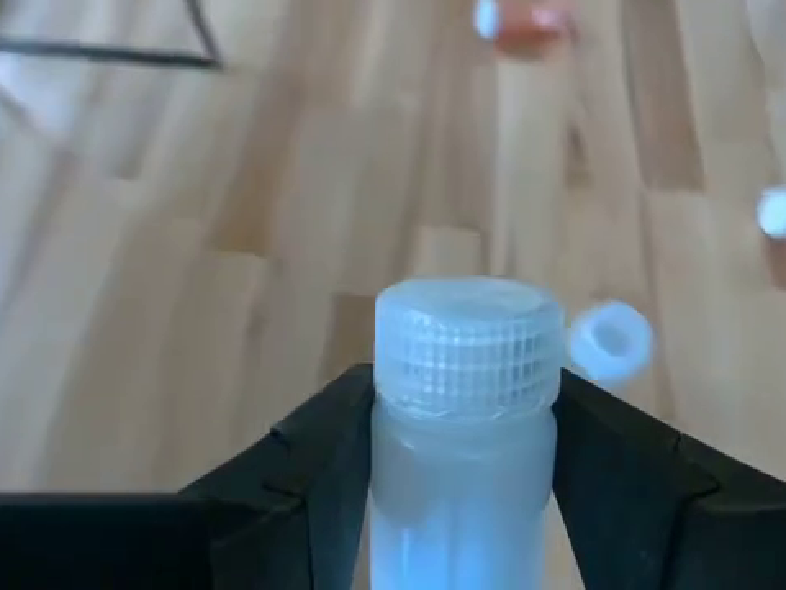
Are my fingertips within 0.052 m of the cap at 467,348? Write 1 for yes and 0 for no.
1
